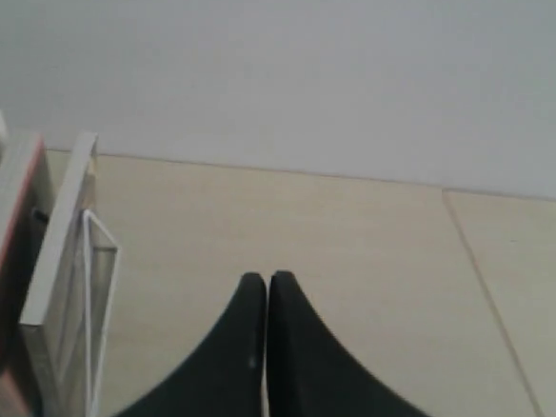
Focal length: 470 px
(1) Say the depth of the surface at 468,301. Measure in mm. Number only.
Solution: 560
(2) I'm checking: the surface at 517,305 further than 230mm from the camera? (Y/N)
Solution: Y.
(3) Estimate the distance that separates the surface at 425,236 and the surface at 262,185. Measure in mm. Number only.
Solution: 222
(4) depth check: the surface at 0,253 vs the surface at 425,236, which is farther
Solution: surface at 425,236
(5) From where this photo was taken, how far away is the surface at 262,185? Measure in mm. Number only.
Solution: 624
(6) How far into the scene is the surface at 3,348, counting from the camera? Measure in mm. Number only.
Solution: 278
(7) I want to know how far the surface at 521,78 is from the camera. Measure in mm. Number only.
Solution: 538
